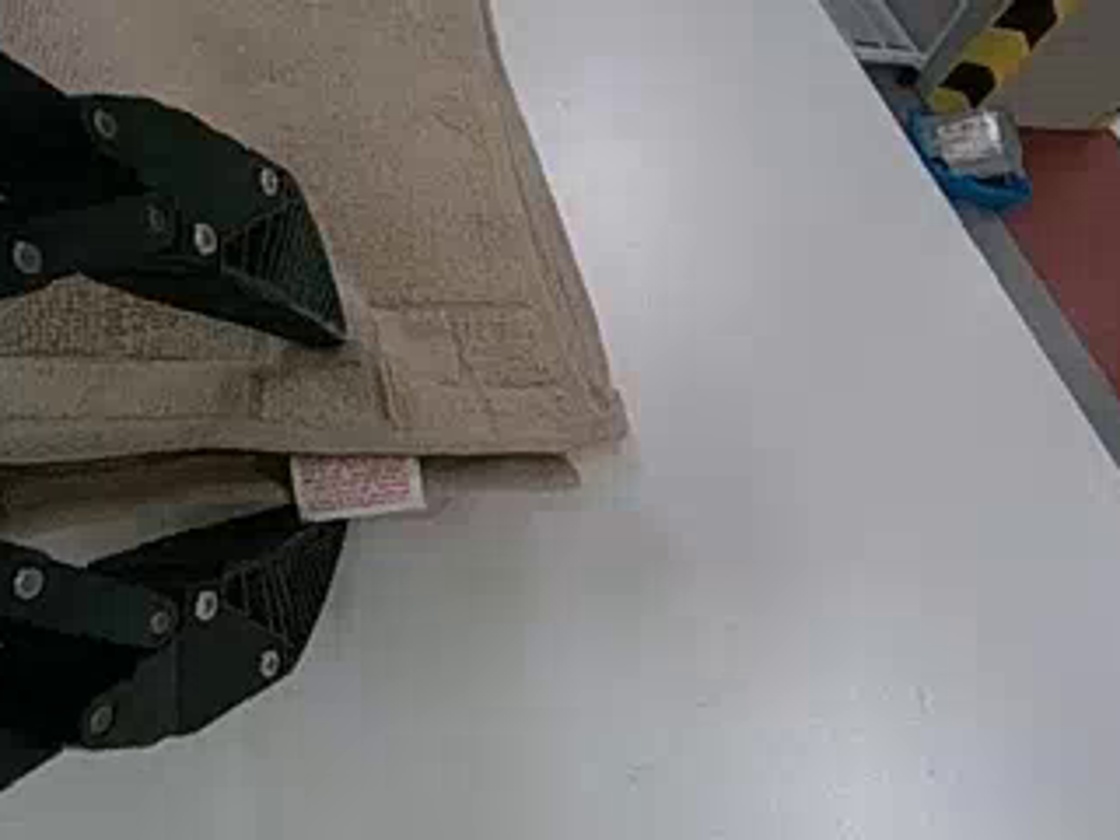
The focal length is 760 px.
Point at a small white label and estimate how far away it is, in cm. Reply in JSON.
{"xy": [348, 488], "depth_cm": 19.3}
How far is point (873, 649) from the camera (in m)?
0.24
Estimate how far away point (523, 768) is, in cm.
19.0
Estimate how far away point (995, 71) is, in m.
1.96
